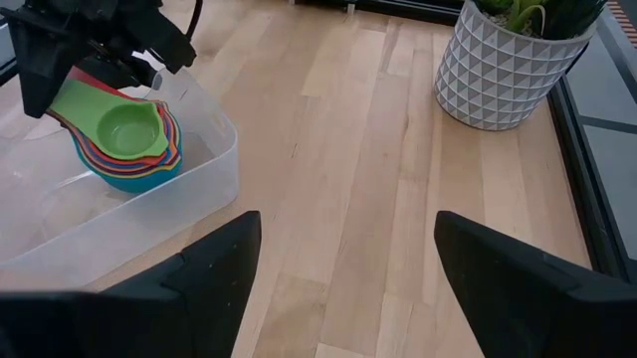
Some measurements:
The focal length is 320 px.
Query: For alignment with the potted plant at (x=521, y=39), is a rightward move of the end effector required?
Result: Yes.
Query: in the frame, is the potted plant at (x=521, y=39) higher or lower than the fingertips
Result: Higher.
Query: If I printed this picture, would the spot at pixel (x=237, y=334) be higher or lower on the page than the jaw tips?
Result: Lower.
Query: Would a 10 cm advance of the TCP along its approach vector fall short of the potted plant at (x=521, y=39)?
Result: Yes.
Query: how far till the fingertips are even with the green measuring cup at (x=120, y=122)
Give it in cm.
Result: 19.0
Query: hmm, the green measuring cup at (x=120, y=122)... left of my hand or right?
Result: left
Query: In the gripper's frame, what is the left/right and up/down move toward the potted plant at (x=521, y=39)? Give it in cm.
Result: 18.9 right, then 7.3 up
